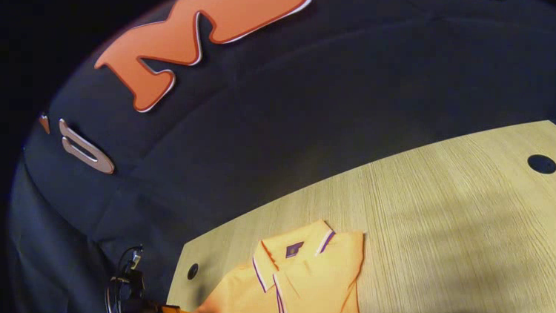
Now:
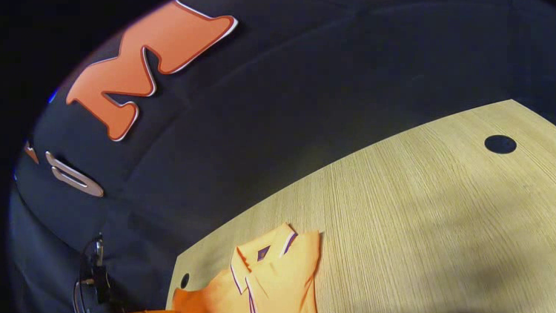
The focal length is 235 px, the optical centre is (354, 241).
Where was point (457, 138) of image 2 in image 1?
[501, 153]
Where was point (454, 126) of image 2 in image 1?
[497, 141]
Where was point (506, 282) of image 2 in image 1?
[549, 293]
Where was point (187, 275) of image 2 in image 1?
[195, 265]
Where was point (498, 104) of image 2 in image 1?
[537, 123]
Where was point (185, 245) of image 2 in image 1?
[196, 232]
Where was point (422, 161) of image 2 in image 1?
[469, 171]
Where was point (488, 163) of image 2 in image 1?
[532, 181]
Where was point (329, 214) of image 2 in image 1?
[371, 215]
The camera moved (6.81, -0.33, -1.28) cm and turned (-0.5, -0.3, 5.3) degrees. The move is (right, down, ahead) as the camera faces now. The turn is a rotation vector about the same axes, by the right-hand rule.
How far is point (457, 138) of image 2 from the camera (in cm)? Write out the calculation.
In image 1: (501, 153)
Lens distortion: too large to triangulate
Depth by eye ≈ 34.6 cm
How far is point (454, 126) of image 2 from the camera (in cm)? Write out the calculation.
In image 1: (497, 141)
Lens distortion: too large to triangulate
Depth by eye ≈ 36.5 cm
